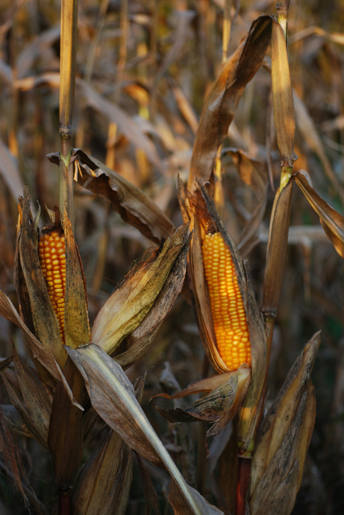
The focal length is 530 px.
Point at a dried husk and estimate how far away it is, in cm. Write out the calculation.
Pixel: (202, 305)
Opposite edges: (196, 177), (248, 447)
Apparent size = √((248 - 196)² + (447 - 177)²) = 275 px
Actual size ≈ 31.5 cm
Depth = focal length · actual size / apparent size = 530 · 31.5 / 275 = 60.7 cm
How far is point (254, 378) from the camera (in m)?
0.593
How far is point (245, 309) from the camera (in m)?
0.592
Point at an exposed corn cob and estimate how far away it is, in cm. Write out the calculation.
Pixel: (226, 303)
Opposite edges: (213, 234), (237, 367)
Apparent size = √((237 - 213)² + (367 - 234)²) = 135 px
Actual size ≈ 15.4 cm
Depth = focal length · actual size / apparent size = 530 · 15.4 / 135 = 60.5 cm
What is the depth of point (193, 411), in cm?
56.0
